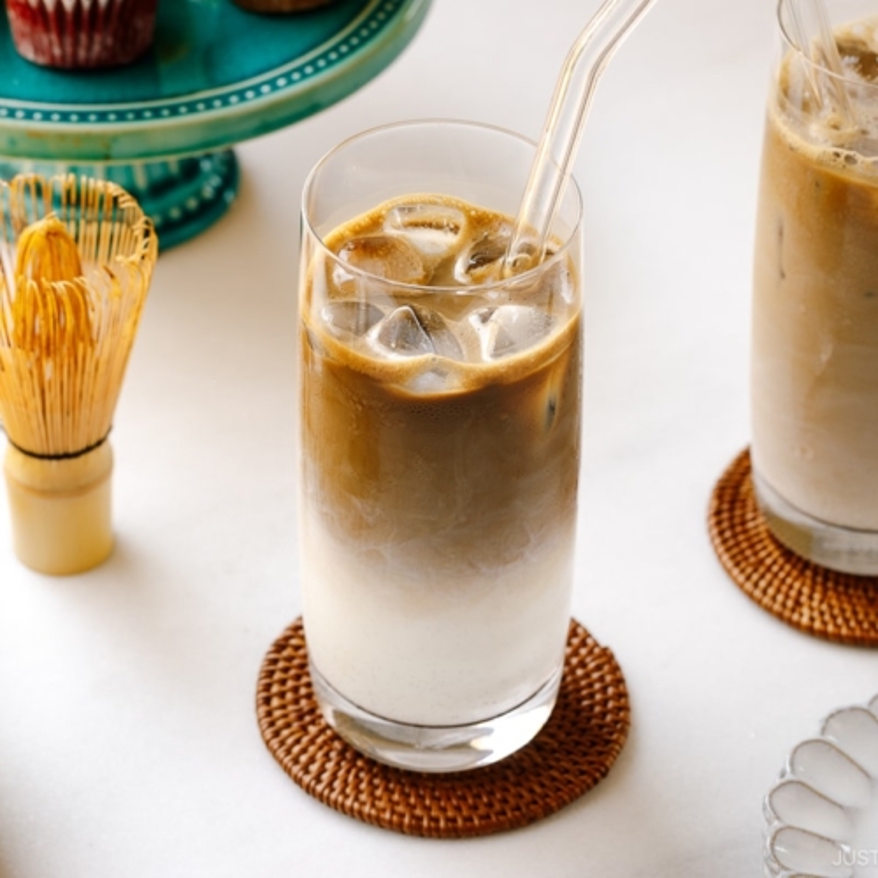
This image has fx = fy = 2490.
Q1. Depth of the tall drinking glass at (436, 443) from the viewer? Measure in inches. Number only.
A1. 23.1

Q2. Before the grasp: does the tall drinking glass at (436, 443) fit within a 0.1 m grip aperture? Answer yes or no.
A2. yes

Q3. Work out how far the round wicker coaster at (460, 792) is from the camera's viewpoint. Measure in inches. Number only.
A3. 25.6

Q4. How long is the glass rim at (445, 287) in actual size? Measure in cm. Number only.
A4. 6.3

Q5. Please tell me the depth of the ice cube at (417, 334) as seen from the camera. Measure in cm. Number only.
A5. 57.7

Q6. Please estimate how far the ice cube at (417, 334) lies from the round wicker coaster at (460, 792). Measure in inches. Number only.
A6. 5.4

